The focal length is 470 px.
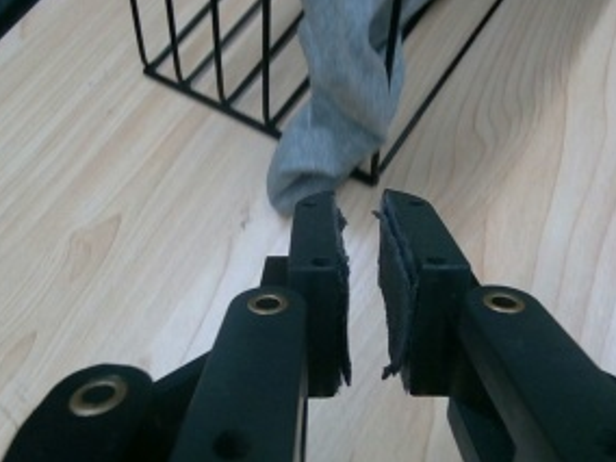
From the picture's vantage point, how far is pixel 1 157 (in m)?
0.284

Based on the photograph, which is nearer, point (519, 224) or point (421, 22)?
point (519, 224)

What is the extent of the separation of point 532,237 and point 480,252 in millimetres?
22

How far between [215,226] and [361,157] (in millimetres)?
78

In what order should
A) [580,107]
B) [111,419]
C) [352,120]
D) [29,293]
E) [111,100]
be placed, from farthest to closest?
1. [111,100]
2. [29,293]
3. [580,107]
4. [352,120]
5. [111,419]

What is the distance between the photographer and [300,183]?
212 millimetres

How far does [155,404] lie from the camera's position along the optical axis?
2.38 inches

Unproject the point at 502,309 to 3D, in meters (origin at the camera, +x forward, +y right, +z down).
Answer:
(0.072, 0.030, 0.012)

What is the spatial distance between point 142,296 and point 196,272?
2.8 centimetres

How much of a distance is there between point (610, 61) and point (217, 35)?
194 mm

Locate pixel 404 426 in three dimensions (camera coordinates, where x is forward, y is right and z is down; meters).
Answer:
(0.171, 0.036, 0.072)

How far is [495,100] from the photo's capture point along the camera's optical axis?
221 millimetres

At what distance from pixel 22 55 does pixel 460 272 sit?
1.147ft

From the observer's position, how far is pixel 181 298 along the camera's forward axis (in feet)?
0.707

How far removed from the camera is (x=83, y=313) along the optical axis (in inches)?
8.80

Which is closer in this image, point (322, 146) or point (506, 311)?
point (506, 311)

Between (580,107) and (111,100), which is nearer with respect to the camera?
(580,107)

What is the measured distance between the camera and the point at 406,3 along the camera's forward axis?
24.1cm

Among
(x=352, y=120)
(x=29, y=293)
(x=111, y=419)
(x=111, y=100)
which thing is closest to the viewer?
(x=111, y=419)

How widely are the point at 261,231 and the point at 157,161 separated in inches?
3.05

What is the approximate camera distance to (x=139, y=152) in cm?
26.0

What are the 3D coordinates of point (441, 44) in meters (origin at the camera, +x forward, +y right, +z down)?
(0.243, 0.069, -0.097)

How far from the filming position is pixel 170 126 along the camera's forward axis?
26.4cm
